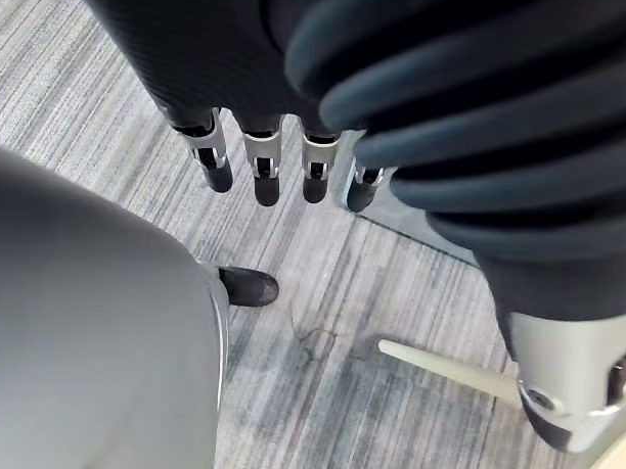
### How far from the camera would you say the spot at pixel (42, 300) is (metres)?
0.127 m

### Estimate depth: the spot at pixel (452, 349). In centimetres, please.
62.9 cm

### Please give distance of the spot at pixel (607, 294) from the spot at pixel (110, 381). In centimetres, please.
19.3 cm

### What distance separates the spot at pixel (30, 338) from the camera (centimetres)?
12.0 cm

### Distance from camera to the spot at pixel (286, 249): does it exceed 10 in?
Yes

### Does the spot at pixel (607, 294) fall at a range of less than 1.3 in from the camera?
No

